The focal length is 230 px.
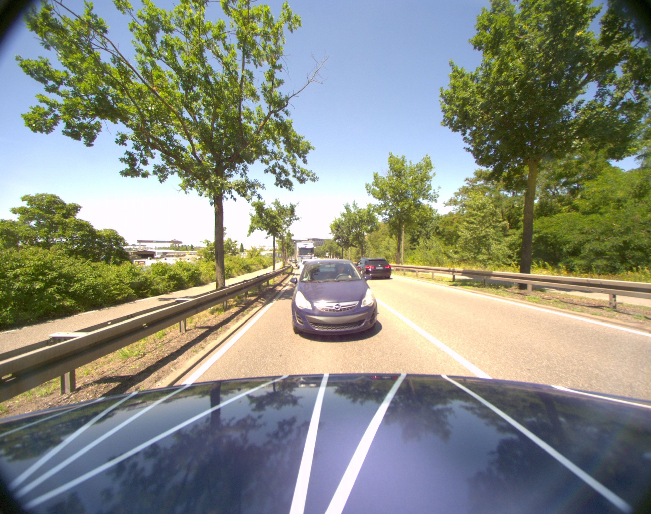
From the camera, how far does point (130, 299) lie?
7617 millimetres

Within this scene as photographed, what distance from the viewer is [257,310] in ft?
23.1

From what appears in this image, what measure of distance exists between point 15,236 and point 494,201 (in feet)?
113

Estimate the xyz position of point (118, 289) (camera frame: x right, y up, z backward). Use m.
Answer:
(-6.58, -0.96, -7.23)

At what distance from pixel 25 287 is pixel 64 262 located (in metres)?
1.77

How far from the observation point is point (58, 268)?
6.08 metres

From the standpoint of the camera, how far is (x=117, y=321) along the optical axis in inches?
225

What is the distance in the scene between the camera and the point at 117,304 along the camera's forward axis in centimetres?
695

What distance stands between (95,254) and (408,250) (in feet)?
127

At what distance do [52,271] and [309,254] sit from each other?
2875 centimetres

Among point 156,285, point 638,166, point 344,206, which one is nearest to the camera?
point 156,285

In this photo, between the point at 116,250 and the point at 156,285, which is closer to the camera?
the point at 156,285

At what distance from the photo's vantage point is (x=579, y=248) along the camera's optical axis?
15.2 metres

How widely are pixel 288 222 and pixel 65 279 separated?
986 inches

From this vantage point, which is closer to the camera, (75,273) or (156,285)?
(75,273)

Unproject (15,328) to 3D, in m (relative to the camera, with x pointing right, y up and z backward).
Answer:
(-6.39, -1.42, -4.69)

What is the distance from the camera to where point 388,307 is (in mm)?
7164

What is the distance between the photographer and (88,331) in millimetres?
4970

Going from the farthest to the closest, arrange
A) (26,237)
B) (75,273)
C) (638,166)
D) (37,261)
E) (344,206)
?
(344,206) > (638,166) > (26,237) > (75,273) > (37,261)

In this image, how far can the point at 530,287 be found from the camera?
6.77m

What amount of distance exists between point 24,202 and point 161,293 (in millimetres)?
9094

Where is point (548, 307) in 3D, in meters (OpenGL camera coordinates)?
(5.98, -1.28, -6.16)

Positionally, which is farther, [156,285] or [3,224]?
[3,224]
